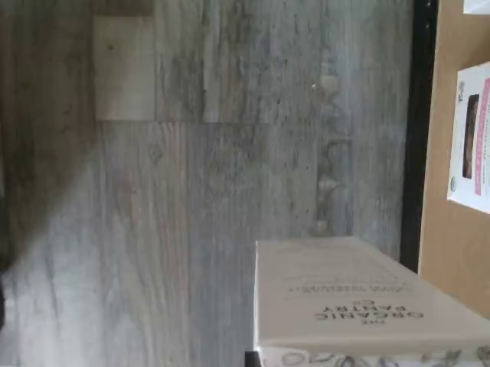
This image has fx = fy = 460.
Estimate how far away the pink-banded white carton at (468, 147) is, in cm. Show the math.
Physical size ≈ 12.0 cm
Edge pixels: (468, 68), (468, 206)
Size in the image = 206 − 68 = 138 px
Distance from the camera = focal length × physical size / size in the image = 460 × 12.0 / 138 = 40.0 cm
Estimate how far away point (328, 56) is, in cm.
49.0
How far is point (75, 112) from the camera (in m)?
0.493
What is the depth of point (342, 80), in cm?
49.4
